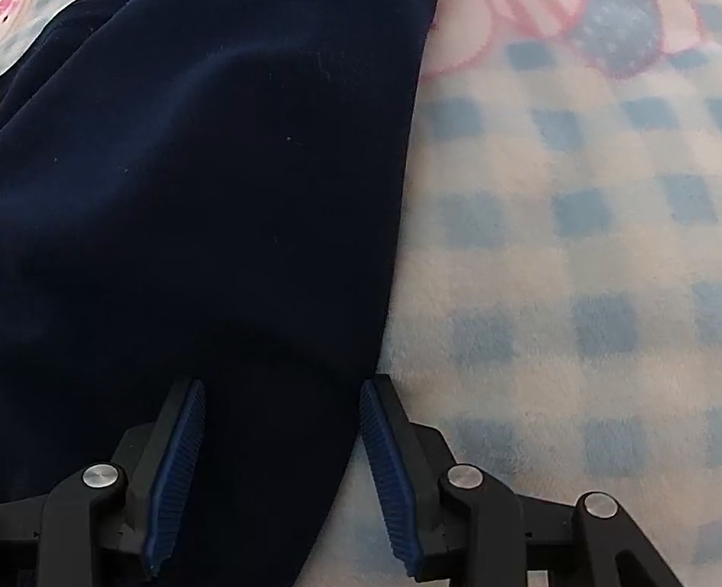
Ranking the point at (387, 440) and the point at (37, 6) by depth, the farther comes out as the point at (37, 6).
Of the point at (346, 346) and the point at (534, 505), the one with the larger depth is the point at (346, 346).
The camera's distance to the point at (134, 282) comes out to 105 millimetres.
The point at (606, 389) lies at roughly 98 millimetres from the camera.
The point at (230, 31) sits 121 millimetres from the camera.
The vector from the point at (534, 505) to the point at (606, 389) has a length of 36 millimetres.
